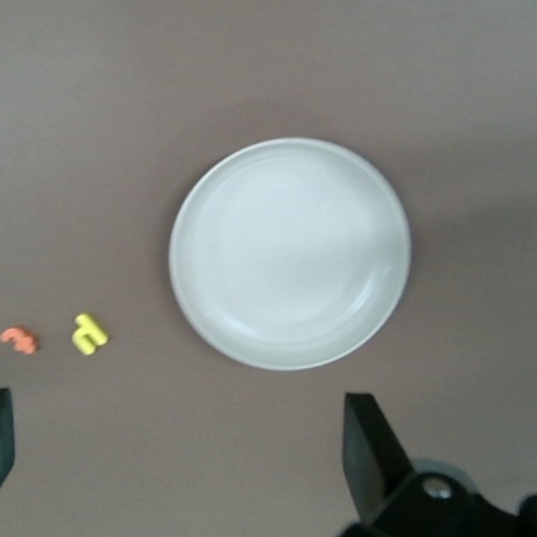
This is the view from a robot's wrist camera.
Measure the sideways offset of the beige plate near (290, 252) from the jaws. Say it as you would aloud.
Answer: Right: three inches.
Is the beige plate near (290, 252) still farther away than 30 inches along the line the tool tip is pointing?
Answer: No.
